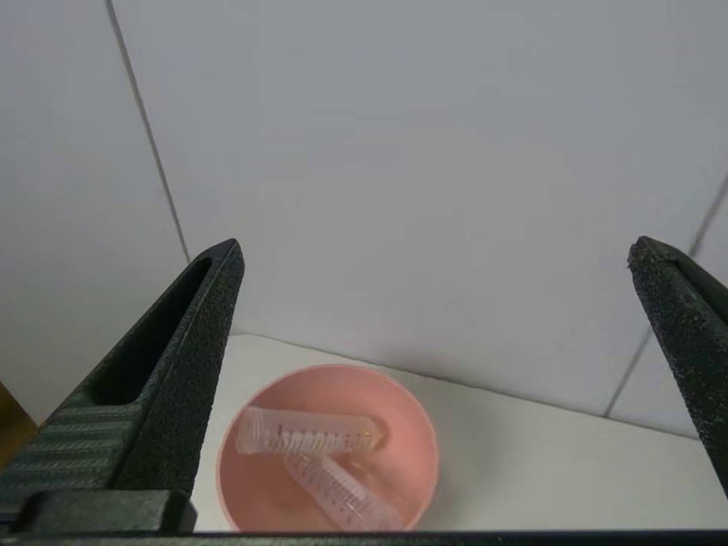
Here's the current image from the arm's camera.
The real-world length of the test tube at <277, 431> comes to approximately 116 millimetres.
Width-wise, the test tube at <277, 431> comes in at 30 millimetres.
